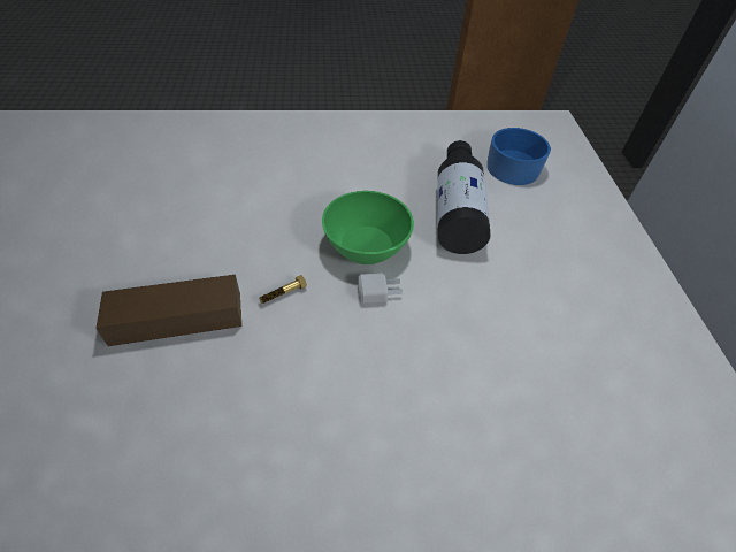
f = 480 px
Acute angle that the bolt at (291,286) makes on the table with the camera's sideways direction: 34°
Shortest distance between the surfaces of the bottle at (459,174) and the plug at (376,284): 6.4 centimeters
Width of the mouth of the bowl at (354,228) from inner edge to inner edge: 8.8 centimeters
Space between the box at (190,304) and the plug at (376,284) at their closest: 11.2 centimeters
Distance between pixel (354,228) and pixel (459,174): 12.7 centimeters
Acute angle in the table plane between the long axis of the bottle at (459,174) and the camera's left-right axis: 85°
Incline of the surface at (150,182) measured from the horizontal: 0°
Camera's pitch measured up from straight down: 40°
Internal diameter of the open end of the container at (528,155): 6.5 centimeters
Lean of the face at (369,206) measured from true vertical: 26°
